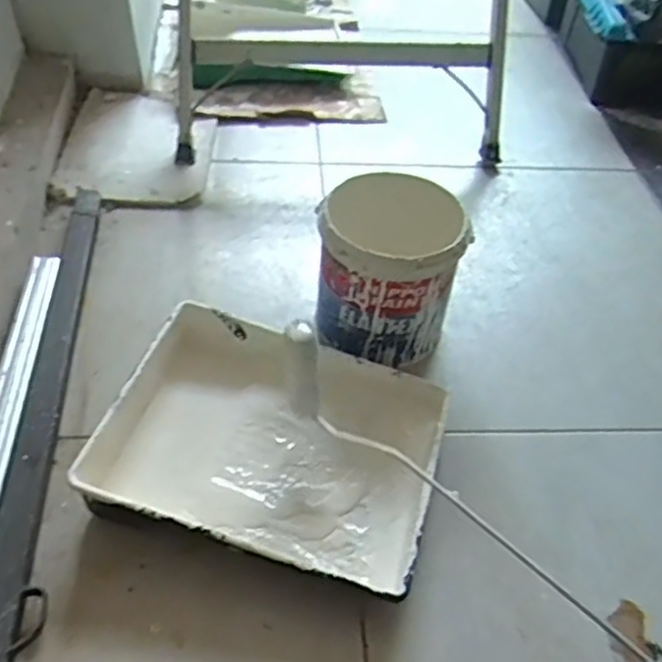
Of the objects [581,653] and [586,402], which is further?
[586,402]

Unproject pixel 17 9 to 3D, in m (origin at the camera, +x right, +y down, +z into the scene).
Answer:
(-0.559, -0.573, 1.242)

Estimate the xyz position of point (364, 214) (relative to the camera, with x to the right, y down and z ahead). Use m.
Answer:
(0.043, -0.150, 0.898)

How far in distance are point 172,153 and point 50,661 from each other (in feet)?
2.74

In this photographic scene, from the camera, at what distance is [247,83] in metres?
1.41

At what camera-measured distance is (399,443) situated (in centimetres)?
83.7

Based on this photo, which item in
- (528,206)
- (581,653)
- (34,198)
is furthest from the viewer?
(528,206)

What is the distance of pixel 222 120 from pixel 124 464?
0.80m

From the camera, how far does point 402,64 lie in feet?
4.17

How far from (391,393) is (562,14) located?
119.3cm

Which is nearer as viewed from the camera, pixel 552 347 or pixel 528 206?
pixel 552 347

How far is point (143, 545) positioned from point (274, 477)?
15.7 cm

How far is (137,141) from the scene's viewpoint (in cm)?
124.2

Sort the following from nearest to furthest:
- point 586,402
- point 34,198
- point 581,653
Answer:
point 581,653 → point 586,402 → point 34,198

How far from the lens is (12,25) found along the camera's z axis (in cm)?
124.6

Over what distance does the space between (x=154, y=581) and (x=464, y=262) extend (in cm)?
63.9

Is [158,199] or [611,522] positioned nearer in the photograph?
[611,522]

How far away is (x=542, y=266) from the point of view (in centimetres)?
109.0

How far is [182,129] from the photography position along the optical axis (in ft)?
3.93

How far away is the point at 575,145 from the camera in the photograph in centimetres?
134.9

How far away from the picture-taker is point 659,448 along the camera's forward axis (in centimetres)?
87.3

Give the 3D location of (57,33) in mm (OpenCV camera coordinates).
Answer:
(-503, -547, 1281)

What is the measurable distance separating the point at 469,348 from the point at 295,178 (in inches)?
18.18
